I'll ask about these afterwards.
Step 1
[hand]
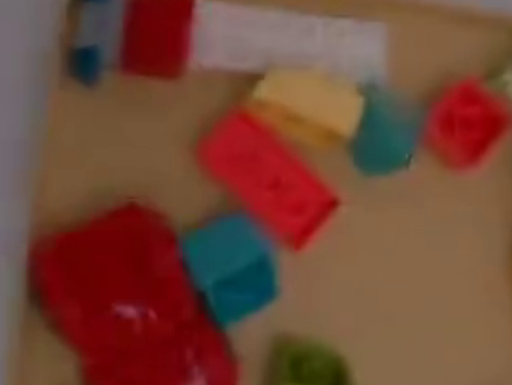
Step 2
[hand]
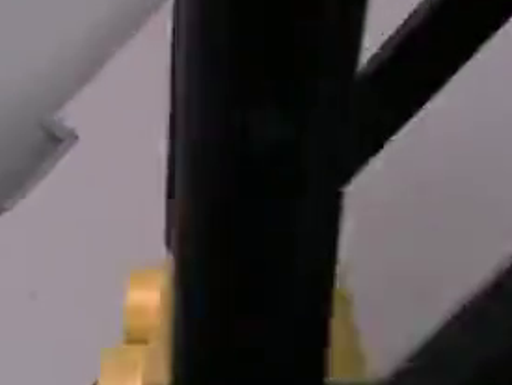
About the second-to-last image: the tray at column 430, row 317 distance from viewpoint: 13.9 in
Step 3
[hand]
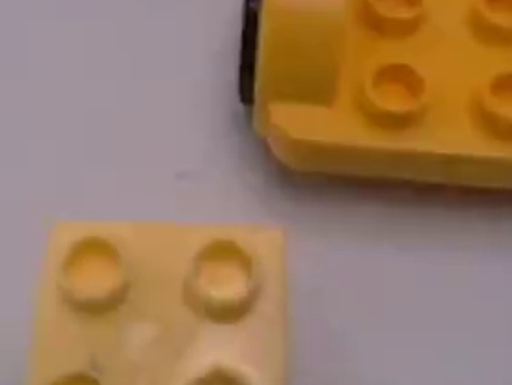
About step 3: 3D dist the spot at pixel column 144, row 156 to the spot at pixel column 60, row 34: 1.3 in
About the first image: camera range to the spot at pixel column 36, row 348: 12.0 in
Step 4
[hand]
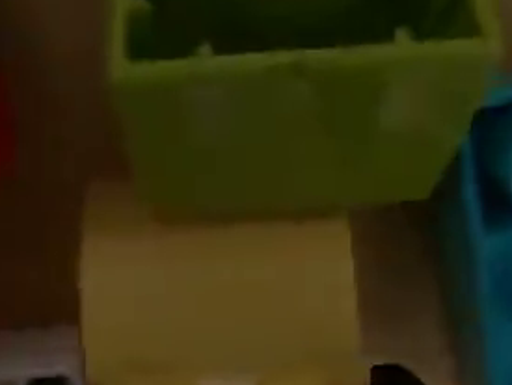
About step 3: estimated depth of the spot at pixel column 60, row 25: 5.4 in
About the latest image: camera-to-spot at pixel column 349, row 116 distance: 2.6 in
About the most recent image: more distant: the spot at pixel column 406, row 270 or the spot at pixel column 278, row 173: the spot at pixel column 406, row 270
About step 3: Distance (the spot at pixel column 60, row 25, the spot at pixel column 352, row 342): 3.1 in
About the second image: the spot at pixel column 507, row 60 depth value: 14.3 in
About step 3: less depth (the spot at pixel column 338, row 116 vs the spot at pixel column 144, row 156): the spot at pixel column 338, row 116
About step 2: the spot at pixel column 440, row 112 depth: 14.0 in
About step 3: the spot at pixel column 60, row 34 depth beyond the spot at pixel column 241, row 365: 2.1 in
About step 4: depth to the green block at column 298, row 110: 2.5 in
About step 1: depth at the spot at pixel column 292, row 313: 13.2 in
